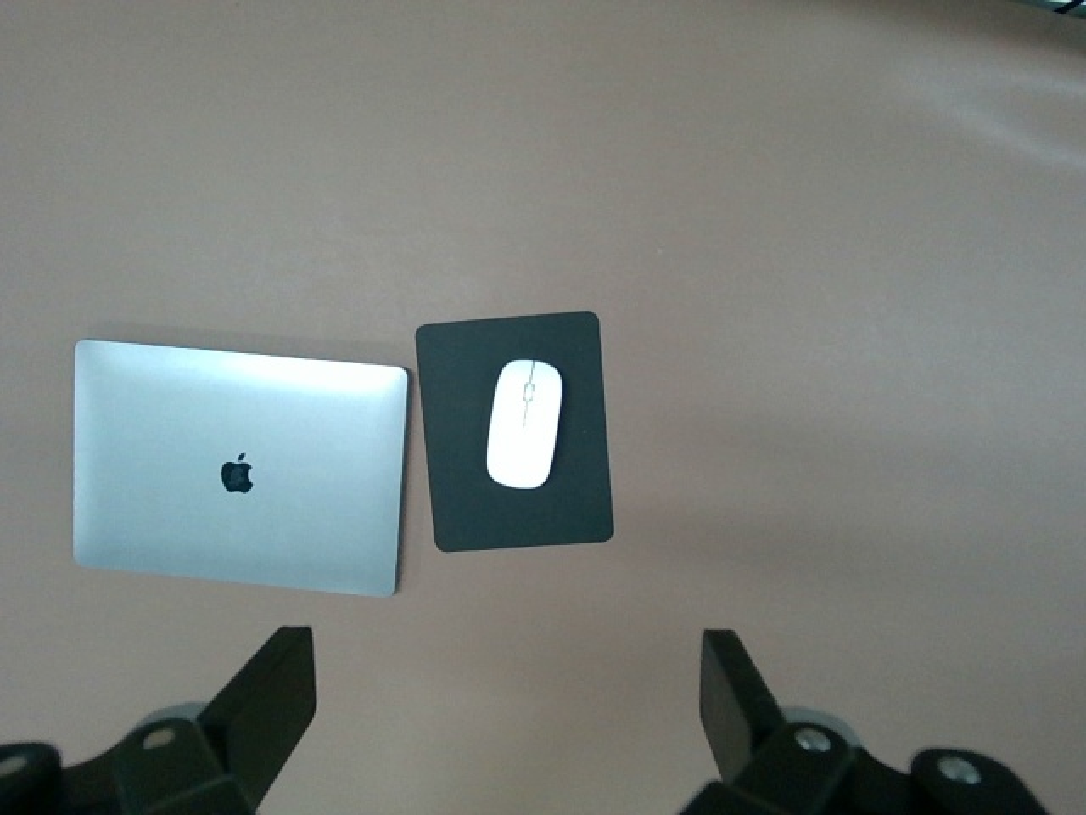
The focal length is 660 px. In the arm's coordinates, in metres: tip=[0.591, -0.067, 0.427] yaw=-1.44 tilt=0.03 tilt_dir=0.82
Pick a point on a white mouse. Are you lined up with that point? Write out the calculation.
White mouse: at (526, 411)
Going straight down, the gripper lands at: (547, 454)
Offset right in the picture: about -0.017 m
Offset up in the picture: about 0.039 m
Picture right, in the arm's axes = (cos(yaw), sin(yaw)) = (cos(-1.44), sin(-1.44)) = (0.130, -0.991)
Picture up, in the arm's axes = (-sin(yaw), cos(yaw)) = (0.991, 0.130)
Move = offset right * picture right + offset up * picture up = -0.017 * (0.130, -0.991) + 0.039 * (0.991, 0.130) = (0.036, 0.022) m
New position = tip + move = (0.591, -0.067) + (0.036, 0.022) = (0.627, -0.045) m
Distance to move = sqrt(0.036^2 + 0.022^2) = 0.042 m
Lined up (within 0.02 m)? 0.042 >= 0.02, so no
